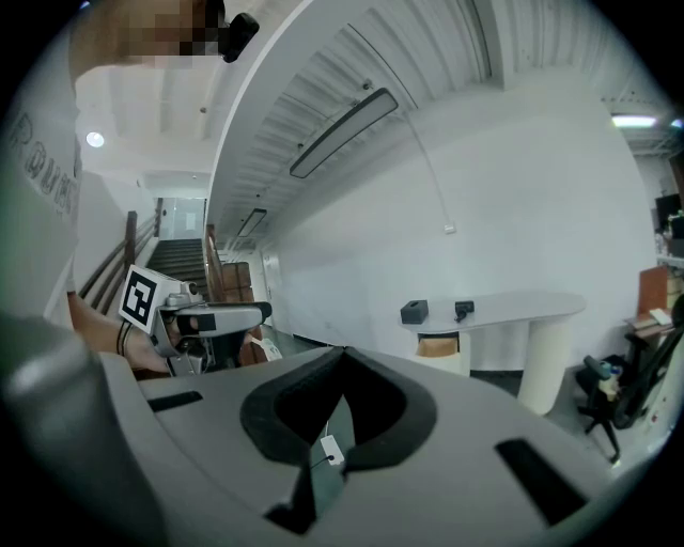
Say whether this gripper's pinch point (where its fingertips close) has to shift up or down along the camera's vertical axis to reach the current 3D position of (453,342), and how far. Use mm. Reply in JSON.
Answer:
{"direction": "down", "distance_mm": 353}

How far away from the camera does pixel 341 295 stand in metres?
2.055

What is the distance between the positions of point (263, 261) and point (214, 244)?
1946mm

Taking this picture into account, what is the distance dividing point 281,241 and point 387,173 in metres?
2.389

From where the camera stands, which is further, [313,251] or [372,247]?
[313,251]

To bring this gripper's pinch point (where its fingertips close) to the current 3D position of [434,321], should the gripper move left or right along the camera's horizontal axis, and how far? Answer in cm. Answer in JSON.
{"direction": "right", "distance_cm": 53.5}

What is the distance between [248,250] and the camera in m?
4.394

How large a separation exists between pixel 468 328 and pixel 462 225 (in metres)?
0.803

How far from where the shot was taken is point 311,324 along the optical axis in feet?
8.645

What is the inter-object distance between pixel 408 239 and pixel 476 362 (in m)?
1.220

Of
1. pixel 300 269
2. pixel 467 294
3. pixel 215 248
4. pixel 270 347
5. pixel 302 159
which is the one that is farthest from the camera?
pixel 300 269

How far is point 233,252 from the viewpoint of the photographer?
4.303 metres

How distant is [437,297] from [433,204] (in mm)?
781

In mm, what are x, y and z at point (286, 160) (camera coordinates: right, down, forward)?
(-682, -1332, 1682)

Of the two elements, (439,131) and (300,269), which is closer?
(439,131)

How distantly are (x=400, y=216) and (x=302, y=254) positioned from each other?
1684 millimetres

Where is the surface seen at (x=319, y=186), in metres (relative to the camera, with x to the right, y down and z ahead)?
(-0.347, -1.209, 2.153)

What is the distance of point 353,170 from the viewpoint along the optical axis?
5.634 ft

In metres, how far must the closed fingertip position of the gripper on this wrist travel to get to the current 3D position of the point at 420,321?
0.905

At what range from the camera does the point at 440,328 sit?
2.387 ft

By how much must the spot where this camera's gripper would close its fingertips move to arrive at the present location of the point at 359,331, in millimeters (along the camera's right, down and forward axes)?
(207, 696, 1796)

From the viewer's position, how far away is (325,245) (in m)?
2.177

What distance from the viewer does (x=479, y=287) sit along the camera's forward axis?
3.310 ft

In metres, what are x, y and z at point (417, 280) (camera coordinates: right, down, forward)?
(0.659, 0.087, 1.363)

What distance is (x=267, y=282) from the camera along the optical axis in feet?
12.824

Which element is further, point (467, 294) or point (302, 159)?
point (302, 159)

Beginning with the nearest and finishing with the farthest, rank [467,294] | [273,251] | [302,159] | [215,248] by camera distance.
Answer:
1. [467,294]
2. [302,159]
3. [215,248]
4. [273,251]
